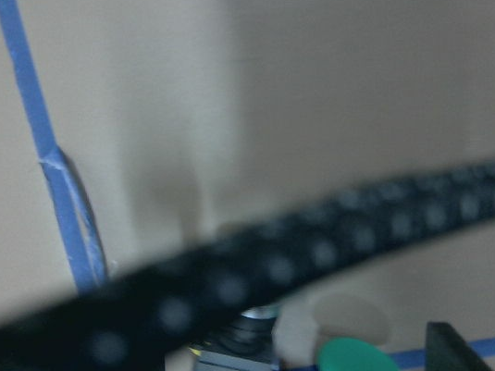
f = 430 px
how much do we shift the wrist sideways to center the fingers on the domed green cap
A: right by 3.1 cm
B: left by 3.1 cm
Answer:
A
Tell me the distance from the viewpoint to the domed green cap.
A: 18.7 cm
B: 11.3 cm
Answer:
A
Looking through the gripper camera, what's the vertical distance between the gripper's aim line and the domed green cap?
A: up by 2.9 cm
B: down by 2.9 cm
Answer:
B
